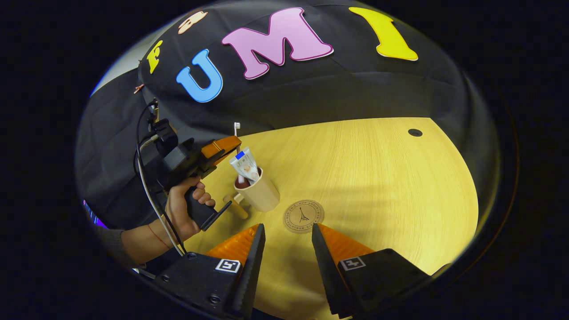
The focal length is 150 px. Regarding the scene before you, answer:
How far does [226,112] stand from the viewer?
2.250ft

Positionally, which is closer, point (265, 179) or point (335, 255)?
point (335, 255)

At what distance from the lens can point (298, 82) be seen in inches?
17.93

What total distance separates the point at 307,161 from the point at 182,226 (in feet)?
1.238

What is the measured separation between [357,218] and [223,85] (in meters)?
0.755

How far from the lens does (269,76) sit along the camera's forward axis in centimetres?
46.1

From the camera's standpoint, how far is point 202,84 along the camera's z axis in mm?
532

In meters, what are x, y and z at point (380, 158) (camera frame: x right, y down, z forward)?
(0.244, -0.014, 0.308)

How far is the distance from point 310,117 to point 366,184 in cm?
43.4

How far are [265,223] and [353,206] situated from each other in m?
0.201

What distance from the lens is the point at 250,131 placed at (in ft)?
2.574

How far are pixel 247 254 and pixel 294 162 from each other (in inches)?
15.09

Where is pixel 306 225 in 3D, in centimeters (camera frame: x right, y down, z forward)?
(4.2, 14.0, 26.1)

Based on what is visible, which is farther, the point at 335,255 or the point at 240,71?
the point at 240,71

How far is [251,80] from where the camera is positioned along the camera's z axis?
0.493 metres

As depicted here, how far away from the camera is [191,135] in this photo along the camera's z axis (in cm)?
87.2

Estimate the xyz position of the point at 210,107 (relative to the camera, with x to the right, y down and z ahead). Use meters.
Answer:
(-0.427, -0.360, 0.668)

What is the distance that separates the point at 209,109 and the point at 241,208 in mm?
682

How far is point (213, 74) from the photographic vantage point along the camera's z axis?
1.562 feet

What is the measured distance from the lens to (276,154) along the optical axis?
53.8cm

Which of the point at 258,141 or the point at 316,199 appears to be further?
the point at 258,141

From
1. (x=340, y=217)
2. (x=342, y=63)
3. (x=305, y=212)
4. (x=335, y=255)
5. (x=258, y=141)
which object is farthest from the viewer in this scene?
(x=258, y=141)

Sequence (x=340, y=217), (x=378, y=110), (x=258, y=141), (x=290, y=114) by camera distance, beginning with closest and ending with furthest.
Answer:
(x=340, y=217) → (x=378, y=110) → (x=290, y=114) → (x=258, y=141)
